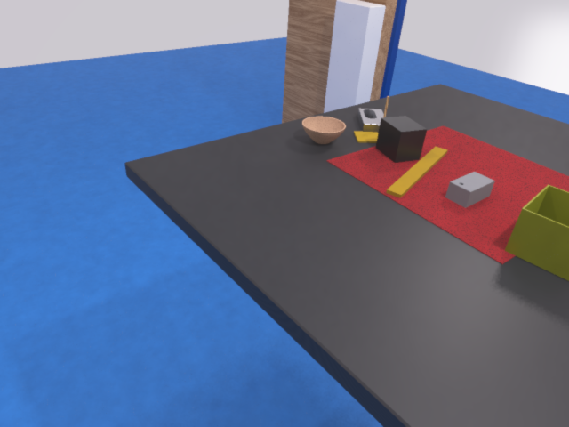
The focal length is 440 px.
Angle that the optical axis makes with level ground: 33°
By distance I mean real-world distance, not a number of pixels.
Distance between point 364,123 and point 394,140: 0.135 m
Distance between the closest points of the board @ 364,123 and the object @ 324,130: 0.066 m
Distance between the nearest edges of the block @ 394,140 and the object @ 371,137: 0.016 m
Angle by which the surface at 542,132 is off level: 0°
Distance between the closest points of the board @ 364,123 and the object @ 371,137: 0.007 m
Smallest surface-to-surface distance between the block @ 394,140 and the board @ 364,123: 0.060 m
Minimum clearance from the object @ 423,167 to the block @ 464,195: 0.053 m
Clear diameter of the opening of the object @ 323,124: 0.077 m
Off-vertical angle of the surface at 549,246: 0°
